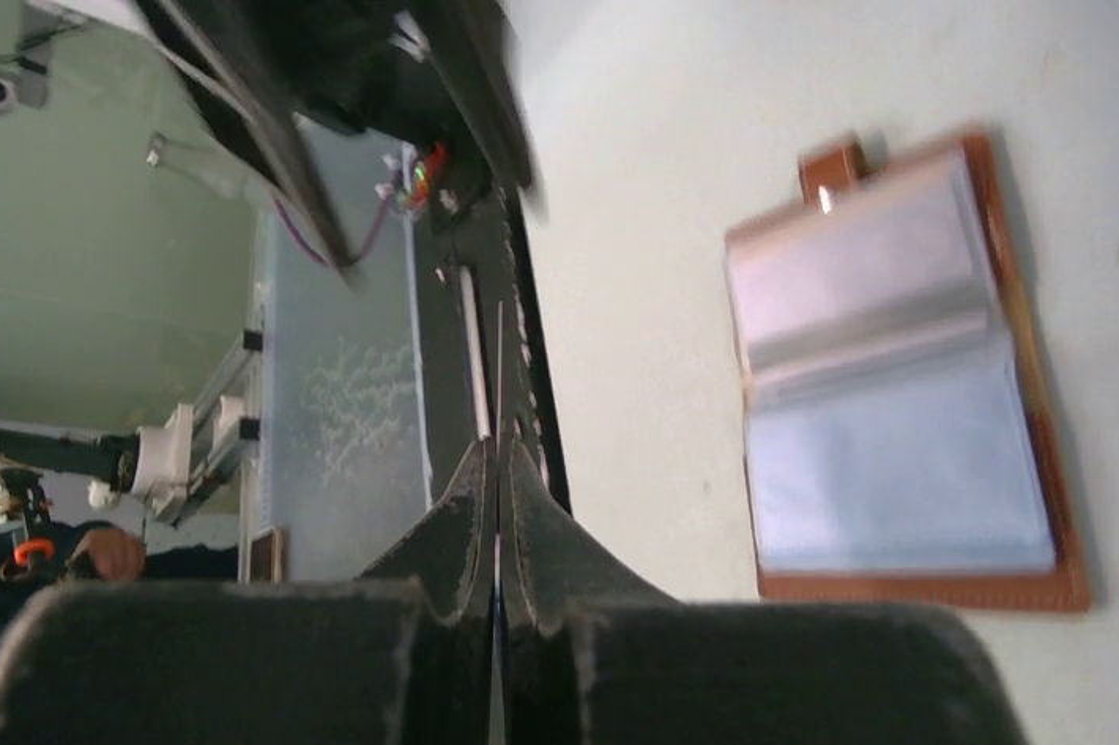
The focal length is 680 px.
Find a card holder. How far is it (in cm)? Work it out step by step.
Pixel: (895, 307)
Edges: (745, 400), (1038, 367)
Apparent size = √((1038 - 745)² + (400 - 367)²) = 295 px
Actual size ≈ 10.0 cm
Depth = focal length · actual size / apparent size = 680 · 10.0 / 295 = 23.1 cm
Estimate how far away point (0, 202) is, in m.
1.286
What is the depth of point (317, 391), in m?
0.690
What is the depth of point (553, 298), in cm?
40.9
